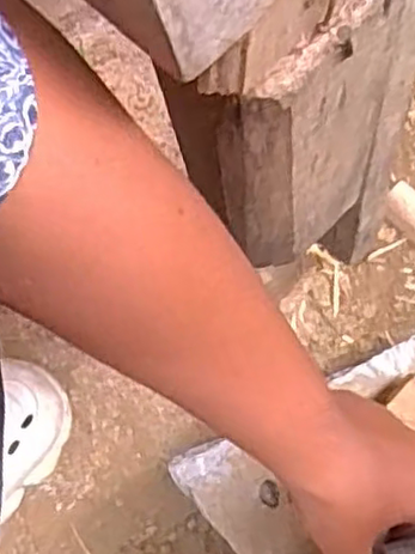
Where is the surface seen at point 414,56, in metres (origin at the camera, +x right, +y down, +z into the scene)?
(0.099, -0.105, 0.385)

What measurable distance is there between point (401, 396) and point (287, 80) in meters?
0.28

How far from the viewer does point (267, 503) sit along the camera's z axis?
534 mm

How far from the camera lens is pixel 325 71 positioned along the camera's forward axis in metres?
0.31

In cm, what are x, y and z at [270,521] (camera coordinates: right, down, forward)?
(4.3, 16.6, 53.1)

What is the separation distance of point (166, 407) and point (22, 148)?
44.6 centimetres

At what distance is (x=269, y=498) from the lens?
1.756 ft

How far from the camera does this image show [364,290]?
64.8cm

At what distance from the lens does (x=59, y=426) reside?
1.981 ft

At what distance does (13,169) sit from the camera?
0.682ft

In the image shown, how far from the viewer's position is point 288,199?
15.11 inches

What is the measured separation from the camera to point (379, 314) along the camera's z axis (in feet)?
2.11

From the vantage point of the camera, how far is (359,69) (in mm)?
336

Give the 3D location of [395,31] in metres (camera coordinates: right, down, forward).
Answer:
(0.080, -0.104, 0.343)
